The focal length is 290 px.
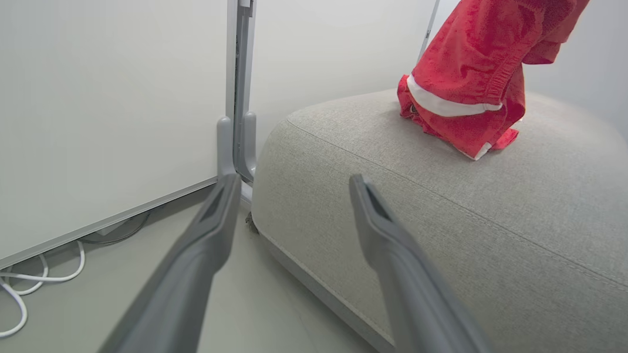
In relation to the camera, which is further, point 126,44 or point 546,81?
point 546,81

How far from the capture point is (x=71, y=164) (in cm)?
46.0

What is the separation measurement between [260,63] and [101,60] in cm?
34.2

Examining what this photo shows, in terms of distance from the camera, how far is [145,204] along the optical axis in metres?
0.607

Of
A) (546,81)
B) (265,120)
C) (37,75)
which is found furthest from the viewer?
(546,81)

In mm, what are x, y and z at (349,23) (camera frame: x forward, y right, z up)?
(849, 109, 467)

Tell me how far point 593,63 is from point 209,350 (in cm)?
138.4

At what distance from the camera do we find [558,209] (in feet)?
0.966

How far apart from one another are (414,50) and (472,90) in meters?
1.083

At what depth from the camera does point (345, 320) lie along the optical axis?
47.0 cm

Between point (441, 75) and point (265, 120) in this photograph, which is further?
point (265, 120)

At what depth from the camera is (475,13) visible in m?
0.304

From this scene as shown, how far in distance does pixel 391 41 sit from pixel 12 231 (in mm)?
1189

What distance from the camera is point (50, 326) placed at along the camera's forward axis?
0.438 m

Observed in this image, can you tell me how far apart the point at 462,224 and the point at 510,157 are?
139 mm

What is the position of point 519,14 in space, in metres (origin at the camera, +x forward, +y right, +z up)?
(0.261, 0.194, 0.153)

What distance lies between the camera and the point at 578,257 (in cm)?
26.0

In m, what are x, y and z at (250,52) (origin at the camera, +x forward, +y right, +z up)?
(0.645, -0.146, 0.289)

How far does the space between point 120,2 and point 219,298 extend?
0.531 m

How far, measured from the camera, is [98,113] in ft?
1.507

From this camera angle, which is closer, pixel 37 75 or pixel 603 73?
pixel 37 75

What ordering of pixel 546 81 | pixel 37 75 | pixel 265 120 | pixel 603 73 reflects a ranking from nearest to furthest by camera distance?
pixel 37 75 → pixel 265 120 → pixel 603 73 → pixel 546 81

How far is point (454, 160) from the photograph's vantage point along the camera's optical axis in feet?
1.156
